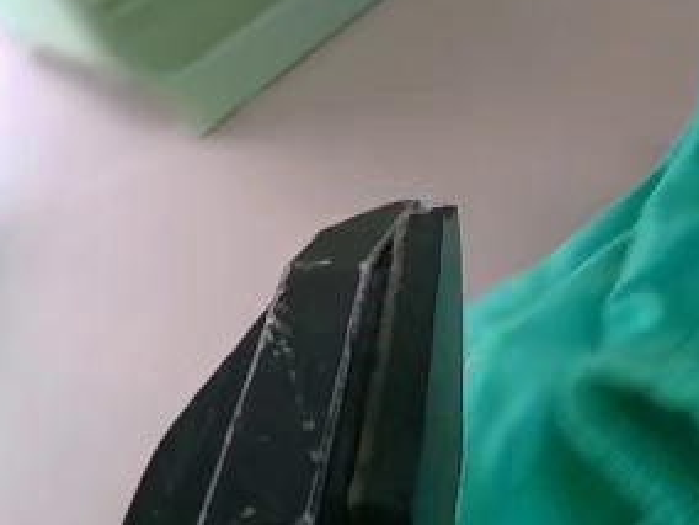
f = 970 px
Estimate, in the real 3D scene, the distance from the spot at pixel column 111, row 149 to the spot at pixel column 143, row 163. Answer in a sentence.
Measured point to point, the spot at pixel column 111, row 149 and the spot at pixel column 143, row 163 are 2.3 cm apart.

Tell me the distance from the viewpoint to the spot at pixel column 579, row 294. Answer in a sentence.
Seen from the camera, the spot at pixel column 579, row 294 lies at a depth of 26.3 cm.

For this image, determine the depth of the spot at pixel column 143, row 163. Answer in a sentence.
The spot at pixel column 143, row 163 has a depth from the camera of 43.1 cm.

Estimate the distance between the camera and the spot at pixel column 338, row 18. Answer in a sentence.
The spot at pixel column 338, row 18 appears at a camera distance of 46.3 cm.

Estimate depth: the spot at pixel column 111, row 149. Answer in a sentence.
In camera coordinates, the spot at pixel column 111, row 149 has a depth of 44.5 cm.

